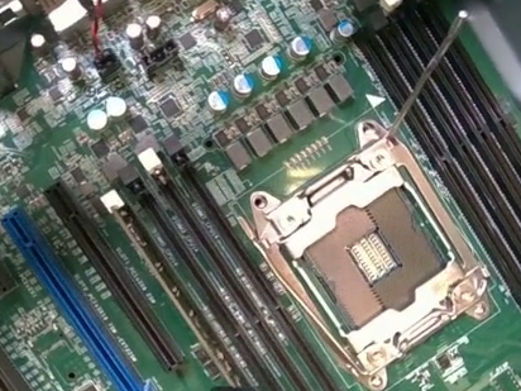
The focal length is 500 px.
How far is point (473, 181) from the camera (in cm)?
21.6
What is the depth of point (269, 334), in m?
0.211
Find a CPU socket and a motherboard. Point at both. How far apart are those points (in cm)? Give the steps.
CPU socket: pixel (366, 246), depth ≈ 21.7 cm
Motherboard: pixel (194, 209), depth ≈ 21.2 cm
Difference in the image plane ≈ 7.7 cm
Depth difference = 21.7 - 21.2 = 0.5 cm
Distance = √(difference in the image plane² + depth difference²) = √(7.7² + 0.5²) = 7.7 cm
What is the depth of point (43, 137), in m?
0.208
